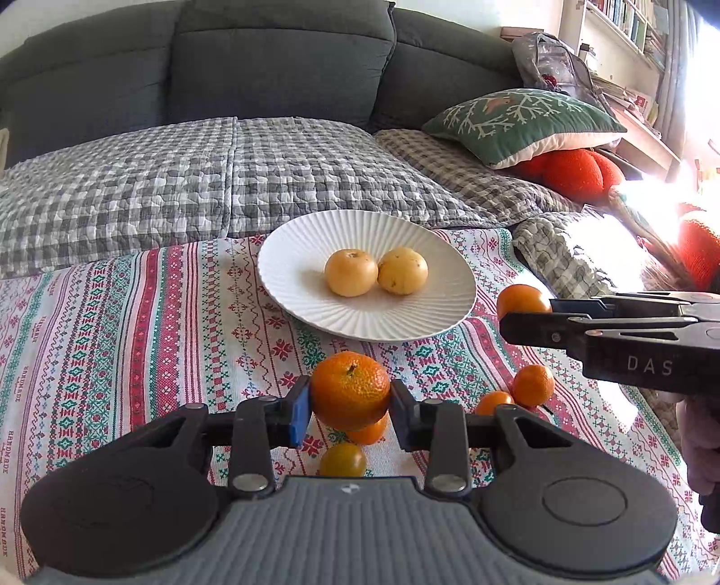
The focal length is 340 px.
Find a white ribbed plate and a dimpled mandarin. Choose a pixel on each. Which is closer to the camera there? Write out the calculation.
White ribbed plate: pixel (288, 270), depth ≈ 31.5 cm
Dimpled mandarin: pixel (350, 389), depth ≈ 13.3 cm
Compare the depths: 13.3 < 31.5
Closer to the camera: dimpled mandarin
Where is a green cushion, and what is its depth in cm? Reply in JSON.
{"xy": [522, 121], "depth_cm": 49.5}
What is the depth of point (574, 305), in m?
0.17
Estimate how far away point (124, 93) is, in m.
0.58
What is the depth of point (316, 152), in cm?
51.2
